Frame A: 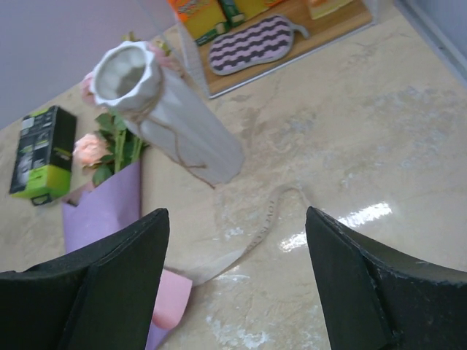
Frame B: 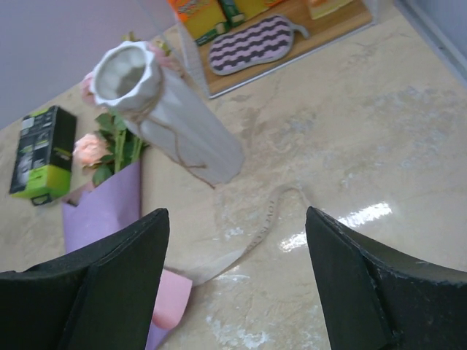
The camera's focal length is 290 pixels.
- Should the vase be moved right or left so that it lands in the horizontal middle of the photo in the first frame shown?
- right
